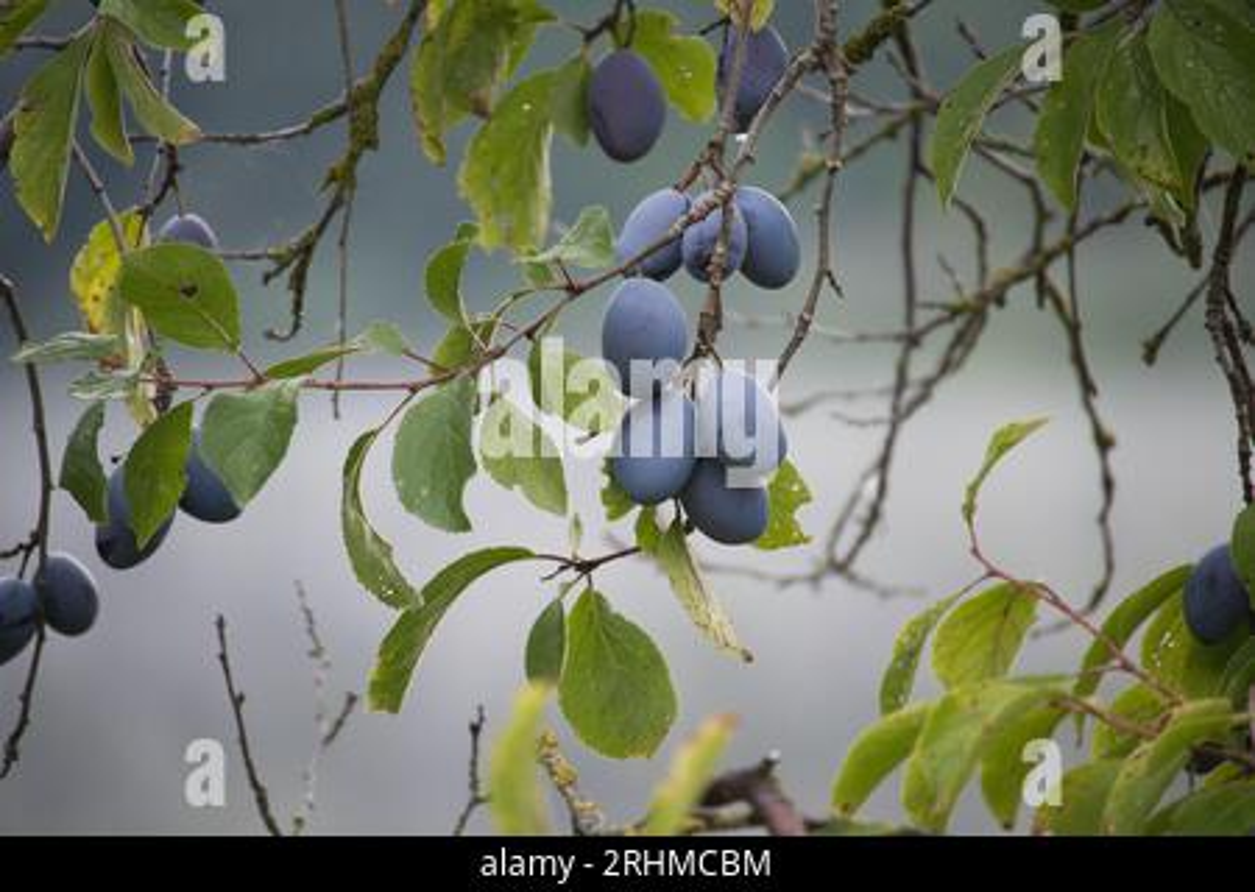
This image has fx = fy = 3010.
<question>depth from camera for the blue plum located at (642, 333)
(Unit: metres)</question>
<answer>Approximately 0.980 m.</answer>
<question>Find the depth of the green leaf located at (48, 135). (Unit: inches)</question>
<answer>Approximately 43.8 in.</answer>
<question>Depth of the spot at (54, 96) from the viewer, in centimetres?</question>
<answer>Approximately 110.9 cm.</answer>
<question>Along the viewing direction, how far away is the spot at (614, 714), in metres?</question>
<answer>Approximately 1.032 m.</answer>
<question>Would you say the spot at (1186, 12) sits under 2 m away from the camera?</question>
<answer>Yes.</answer>
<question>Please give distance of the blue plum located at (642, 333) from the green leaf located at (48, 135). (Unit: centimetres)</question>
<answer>Approximately 26.8 cm.</answer>
